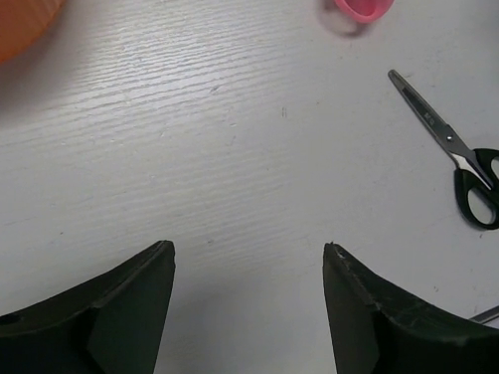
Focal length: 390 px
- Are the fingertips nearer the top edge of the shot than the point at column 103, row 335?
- yes
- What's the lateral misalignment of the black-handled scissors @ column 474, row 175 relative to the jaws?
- 0.17 m to the right
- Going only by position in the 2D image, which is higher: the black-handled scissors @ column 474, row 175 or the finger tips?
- the black-handled scissors @ column 474, row 175
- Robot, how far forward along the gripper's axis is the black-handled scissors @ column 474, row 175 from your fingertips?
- 0.13 m
